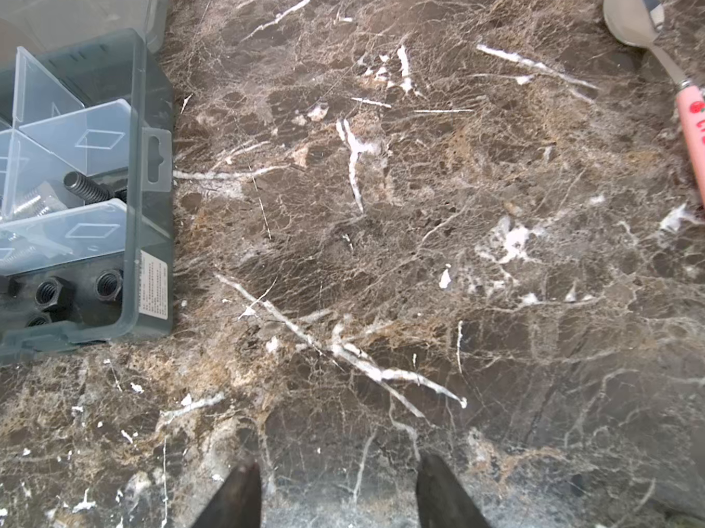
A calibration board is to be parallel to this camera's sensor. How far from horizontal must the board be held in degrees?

19°

